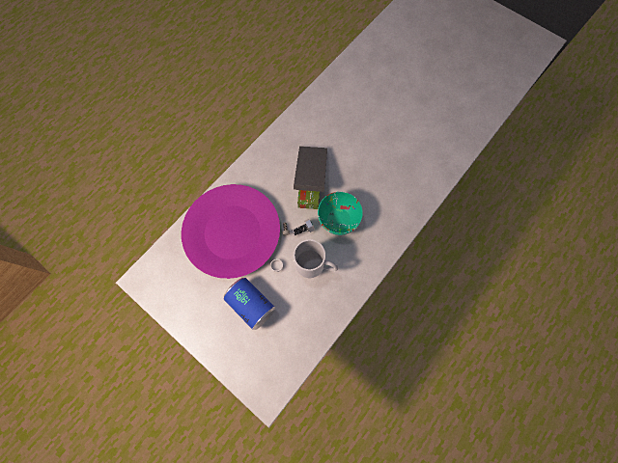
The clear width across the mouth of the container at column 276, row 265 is 2.8 centimetres.
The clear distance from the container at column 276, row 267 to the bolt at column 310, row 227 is 7.4 centimetres.
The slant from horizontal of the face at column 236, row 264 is 21 degrees.
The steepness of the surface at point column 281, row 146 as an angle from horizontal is 0 degrees.
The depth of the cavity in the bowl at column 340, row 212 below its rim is 5.2 centimetres.
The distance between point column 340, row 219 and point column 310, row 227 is 8.8 centimetres.
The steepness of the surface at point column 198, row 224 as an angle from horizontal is 21 degrees.
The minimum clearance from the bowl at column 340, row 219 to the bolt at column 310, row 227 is 2.0 centimetres.
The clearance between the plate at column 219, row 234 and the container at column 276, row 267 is 1.3 centimetres.
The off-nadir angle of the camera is 17 degrees.
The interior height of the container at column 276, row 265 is 1.3 centimetres.
